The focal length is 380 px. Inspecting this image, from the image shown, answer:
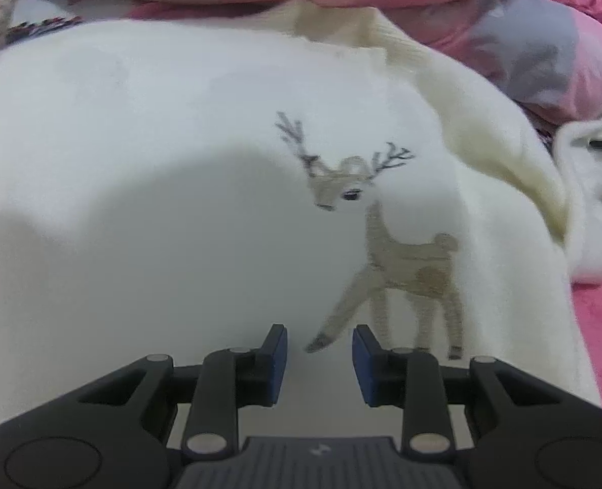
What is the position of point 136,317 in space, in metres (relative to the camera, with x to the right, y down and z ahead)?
(-0.083, 0.036, 0.176)

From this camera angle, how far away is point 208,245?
205mm

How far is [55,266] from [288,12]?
0.30m

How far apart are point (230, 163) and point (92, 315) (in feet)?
0.41

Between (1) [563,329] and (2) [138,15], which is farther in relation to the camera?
(2) [138,15]

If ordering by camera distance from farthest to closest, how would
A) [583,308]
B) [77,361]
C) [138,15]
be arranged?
[138,15] > [583,308] > [77,361]

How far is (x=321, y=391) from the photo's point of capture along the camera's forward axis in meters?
0.18

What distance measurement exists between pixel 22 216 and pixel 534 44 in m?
0.49

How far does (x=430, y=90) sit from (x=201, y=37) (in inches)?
8.34

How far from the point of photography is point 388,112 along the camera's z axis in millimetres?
296

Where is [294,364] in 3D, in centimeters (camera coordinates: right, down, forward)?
(-0.3, 6.0, 18.5)

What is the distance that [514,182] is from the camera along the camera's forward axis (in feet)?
0.92

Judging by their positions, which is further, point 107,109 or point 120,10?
point 120,10

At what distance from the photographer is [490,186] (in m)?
0.28

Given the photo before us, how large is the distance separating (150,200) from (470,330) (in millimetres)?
207

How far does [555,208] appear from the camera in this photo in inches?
10.34

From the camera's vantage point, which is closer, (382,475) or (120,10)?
(382,475)

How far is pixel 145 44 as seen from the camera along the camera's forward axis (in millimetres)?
273

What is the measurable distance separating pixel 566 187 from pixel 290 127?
0.772 feet

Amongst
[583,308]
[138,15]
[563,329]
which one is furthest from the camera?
[138,15]

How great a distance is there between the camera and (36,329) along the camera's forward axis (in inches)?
6.20

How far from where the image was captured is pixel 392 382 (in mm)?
99

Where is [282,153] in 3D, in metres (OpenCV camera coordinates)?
(-0.013, -0.061, 0.250)
